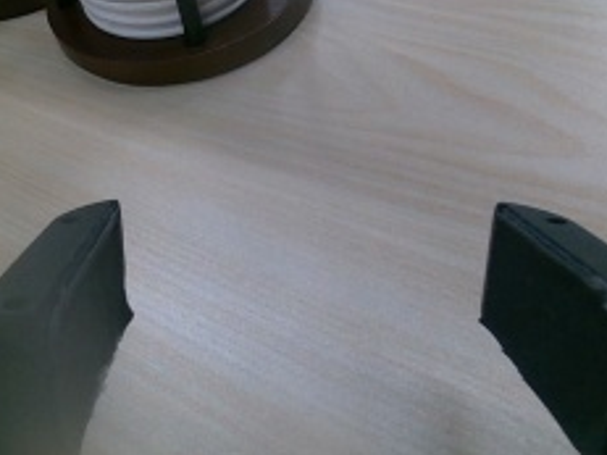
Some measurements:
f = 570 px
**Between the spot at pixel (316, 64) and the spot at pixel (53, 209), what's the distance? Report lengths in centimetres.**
About 10.0 cm.

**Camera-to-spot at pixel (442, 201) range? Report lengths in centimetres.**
16.3 cm, roughly.

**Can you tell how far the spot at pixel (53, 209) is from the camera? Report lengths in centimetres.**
It's about 17.3 cm away.

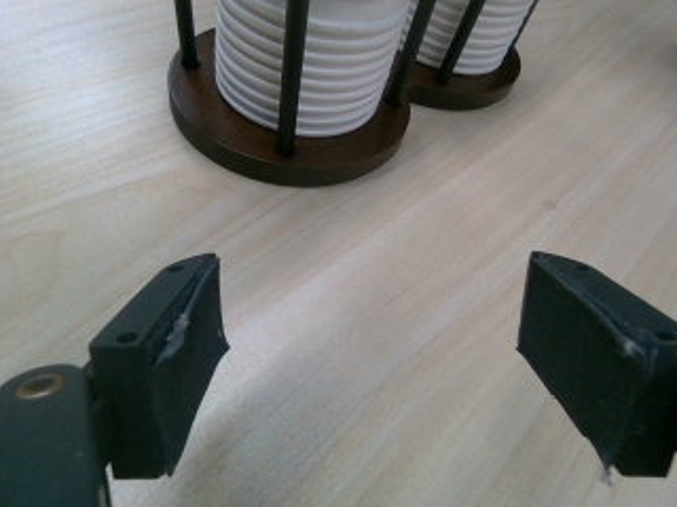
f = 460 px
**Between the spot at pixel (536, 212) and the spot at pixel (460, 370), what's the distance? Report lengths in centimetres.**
About 9.3 cm.

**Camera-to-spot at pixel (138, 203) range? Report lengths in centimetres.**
15.9 cm, roughly.

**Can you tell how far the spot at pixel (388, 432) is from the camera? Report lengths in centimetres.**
It's about 13.1 cm away.

